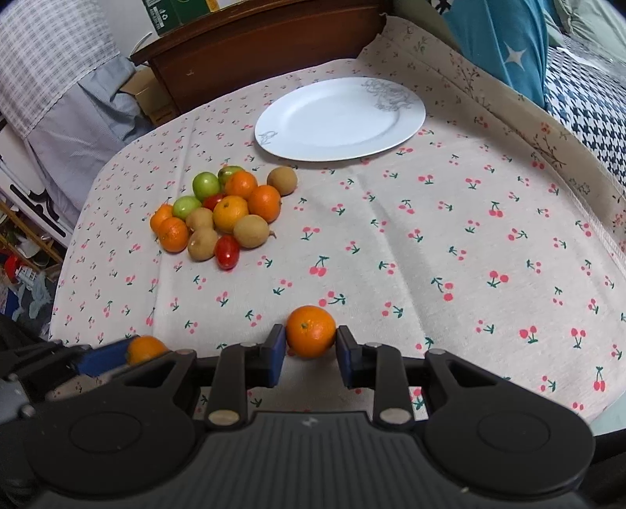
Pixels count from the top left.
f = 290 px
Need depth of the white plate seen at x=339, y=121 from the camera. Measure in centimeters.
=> Around 31.4cm.
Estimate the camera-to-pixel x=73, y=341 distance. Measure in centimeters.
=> Around 23.8cm.
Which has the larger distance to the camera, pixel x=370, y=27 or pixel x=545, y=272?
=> Pixel x=370, y=27.
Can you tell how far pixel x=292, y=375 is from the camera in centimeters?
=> Around 17.2cm.
